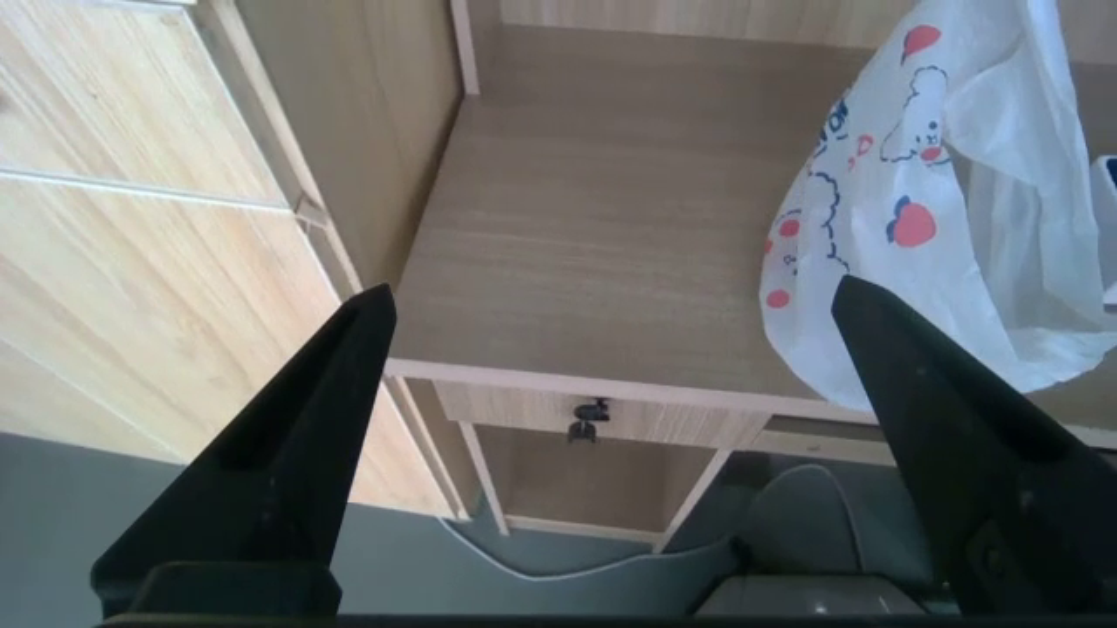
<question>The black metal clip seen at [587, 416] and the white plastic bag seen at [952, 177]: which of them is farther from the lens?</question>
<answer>the black metal clip</answer>
